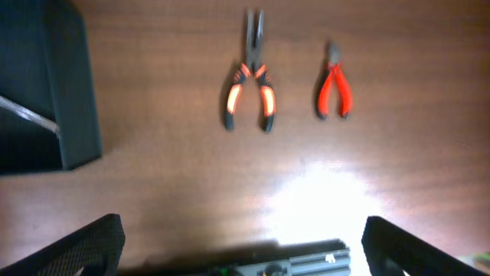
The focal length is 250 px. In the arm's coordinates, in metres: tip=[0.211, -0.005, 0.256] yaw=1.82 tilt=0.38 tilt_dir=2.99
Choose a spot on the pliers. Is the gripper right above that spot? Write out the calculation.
Pliers: at (254, 67)
Going straight down, the gripper lands at: (215, 146)
Error right in the picture ≈ 0.054 m
Error up in the picture ≈ 0.109 m
Picture right, in the arm's axes = (cos(yaw), sin(yaw)) = (cos(1.82), sin(1.82)) = (-0.247, 0.969)
Picture up, in the arm's axes = (-sin(yaw), cos(yaw)) = (-0.969, -0.247)
Move = error right × picture right + error up × picture up = 0.054 × (-0.247, 0.969) + 0.109 × (-0.969, -0.247) = (-0.119, 0.025) m
New position = tip + move = (0.211, -0.005) + (-0.119, 0.025) = (0.092, 0.020) m
Length of the move = √((-0.119)² + 0.025²) = 0.122 m
Lined up (within 0.02 m)? 0.122 ≥ 0.02, so no
